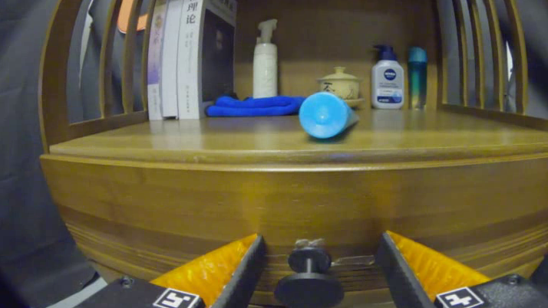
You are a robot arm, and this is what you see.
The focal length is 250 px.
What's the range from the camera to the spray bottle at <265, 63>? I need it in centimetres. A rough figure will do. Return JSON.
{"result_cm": 41}
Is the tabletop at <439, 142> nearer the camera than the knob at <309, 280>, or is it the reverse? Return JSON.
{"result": "knob"}
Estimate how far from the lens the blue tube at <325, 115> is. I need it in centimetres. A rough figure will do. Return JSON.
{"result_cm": 15}
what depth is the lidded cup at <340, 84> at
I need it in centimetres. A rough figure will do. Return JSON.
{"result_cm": 37}
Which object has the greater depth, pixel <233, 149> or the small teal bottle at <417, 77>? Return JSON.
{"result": "small teal bottle at <417, 77>"}
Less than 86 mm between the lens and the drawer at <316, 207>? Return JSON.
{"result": false}
